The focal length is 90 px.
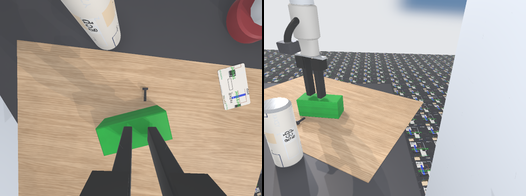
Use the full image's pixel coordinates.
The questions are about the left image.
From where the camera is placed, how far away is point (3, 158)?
346mm

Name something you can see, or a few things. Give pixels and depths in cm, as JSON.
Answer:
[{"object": "block", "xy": [139, 124], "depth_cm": 14.6}, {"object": "bolt", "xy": [145, 93], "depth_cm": 18.8}, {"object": "card", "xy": [234, 86], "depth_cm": 19.3}, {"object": "can", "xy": [97, 20], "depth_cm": 10.5}]

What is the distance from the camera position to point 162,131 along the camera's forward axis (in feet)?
0.48

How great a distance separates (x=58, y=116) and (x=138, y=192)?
255 millimetres

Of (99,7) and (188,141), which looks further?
(188,141)

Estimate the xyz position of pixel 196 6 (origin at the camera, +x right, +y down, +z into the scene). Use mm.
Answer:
(125, -175, 179)

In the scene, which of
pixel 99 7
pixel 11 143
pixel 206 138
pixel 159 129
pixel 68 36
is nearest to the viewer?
pixel 99 7

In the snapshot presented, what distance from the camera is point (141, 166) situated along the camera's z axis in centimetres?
21.3

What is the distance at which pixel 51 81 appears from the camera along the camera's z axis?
7.63 inches

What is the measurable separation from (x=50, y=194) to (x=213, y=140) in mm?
396

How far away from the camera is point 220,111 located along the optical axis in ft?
0.65

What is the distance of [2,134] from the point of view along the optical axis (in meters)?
0.37

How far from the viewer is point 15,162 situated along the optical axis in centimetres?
36.7

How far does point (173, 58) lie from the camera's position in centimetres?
18.8

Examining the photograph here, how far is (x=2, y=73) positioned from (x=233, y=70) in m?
0.47

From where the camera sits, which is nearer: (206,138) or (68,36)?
(68,36)

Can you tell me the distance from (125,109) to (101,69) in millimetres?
96

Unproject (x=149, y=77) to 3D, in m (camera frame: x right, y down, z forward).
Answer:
(0.038, -0.042, 0.192)
